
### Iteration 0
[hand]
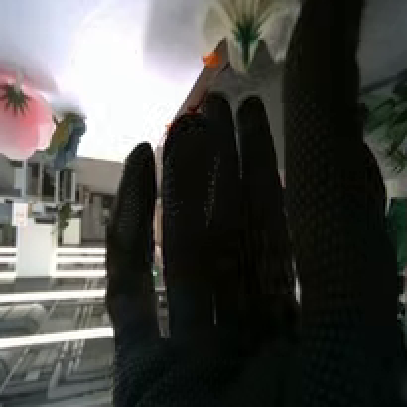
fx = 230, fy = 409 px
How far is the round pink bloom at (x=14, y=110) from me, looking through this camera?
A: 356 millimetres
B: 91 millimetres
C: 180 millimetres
C: 180 millimetres
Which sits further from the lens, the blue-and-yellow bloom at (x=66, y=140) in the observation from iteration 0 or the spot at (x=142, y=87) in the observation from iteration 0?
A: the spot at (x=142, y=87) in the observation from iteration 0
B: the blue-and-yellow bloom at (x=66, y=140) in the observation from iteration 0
B: the blue-and-yellow bloom at (x=66, y=140) in the observation from iteration 0
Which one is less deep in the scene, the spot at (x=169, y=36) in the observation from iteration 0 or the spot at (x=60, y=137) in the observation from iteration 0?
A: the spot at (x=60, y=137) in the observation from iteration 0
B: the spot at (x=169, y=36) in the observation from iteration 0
B: the spot at (x=169, y=36) in the observation from iteration 0

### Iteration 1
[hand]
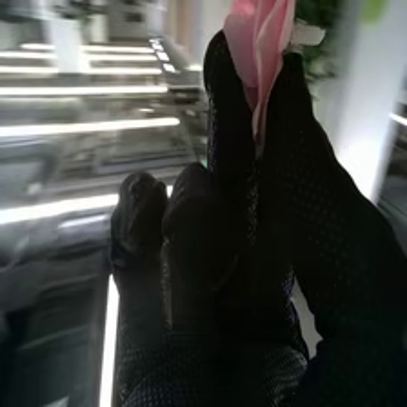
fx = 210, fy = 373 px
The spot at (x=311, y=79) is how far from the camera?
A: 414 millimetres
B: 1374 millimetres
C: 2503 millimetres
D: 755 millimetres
C: 2503 millimetres
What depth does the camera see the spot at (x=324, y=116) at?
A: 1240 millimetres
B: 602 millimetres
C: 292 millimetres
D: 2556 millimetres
D: 2556 millimetres

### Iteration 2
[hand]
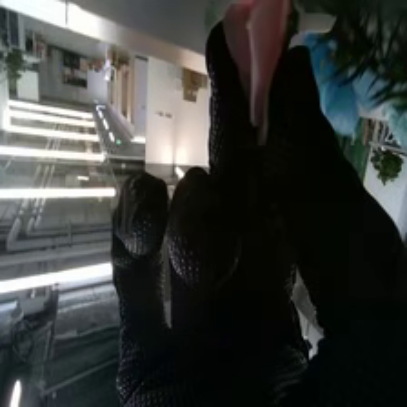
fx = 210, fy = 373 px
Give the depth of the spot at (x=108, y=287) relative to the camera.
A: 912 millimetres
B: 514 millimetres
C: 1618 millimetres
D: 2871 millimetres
D: 2871 millimetres
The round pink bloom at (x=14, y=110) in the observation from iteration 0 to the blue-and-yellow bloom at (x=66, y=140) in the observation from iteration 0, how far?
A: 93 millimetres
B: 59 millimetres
B: 59 millimetres
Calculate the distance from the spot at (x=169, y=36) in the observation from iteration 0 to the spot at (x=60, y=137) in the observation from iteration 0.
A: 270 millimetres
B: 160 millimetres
B: 160 millimetres
